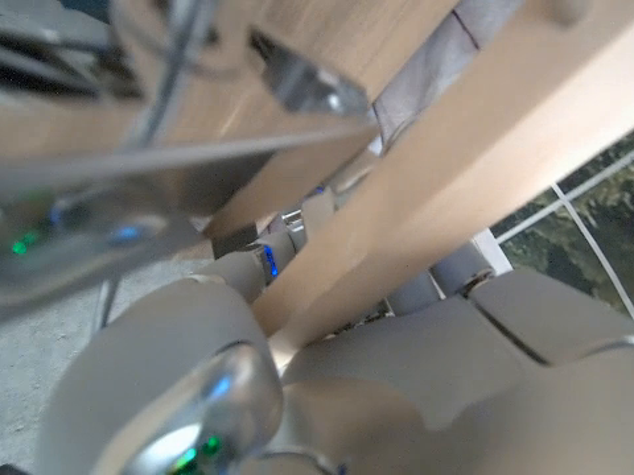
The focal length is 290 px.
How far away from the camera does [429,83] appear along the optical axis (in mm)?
416

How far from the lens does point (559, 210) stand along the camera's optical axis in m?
0.27

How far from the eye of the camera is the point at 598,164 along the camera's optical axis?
0.24m

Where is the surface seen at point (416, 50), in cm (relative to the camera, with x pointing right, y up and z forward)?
(14.9, 25.4, 43.0)

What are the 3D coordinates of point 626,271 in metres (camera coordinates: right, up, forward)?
(0.258, -0.026, 0.224)

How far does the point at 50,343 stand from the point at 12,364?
0.178ft

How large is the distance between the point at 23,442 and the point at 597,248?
86.5 cm

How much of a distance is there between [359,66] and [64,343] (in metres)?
0.72

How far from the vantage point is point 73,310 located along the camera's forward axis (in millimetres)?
645

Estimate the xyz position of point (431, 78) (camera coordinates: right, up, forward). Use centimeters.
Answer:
(16.5, 21.0, 41.4)

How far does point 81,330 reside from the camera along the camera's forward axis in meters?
0.64

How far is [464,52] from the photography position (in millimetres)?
373

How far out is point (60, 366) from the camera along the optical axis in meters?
0.60

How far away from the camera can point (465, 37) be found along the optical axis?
0.37 metres

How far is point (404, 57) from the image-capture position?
425mm
